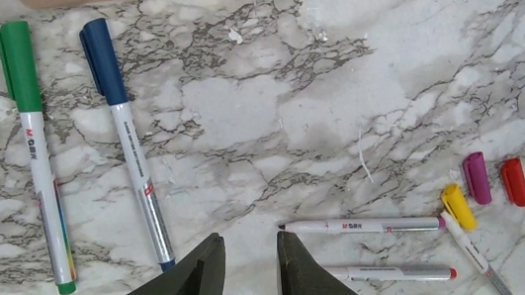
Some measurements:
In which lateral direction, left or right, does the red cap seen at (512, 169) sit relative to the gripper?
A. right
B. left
A.
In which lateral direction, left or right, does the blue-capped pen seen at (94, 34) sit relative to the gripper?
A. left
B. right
A.
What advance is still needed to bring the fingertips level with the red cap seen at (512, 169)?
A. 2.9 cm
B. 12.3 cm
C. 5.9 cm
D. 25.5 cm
B.
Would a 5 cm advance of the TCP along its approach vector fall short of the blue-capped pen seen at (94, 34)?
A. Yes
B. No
A.
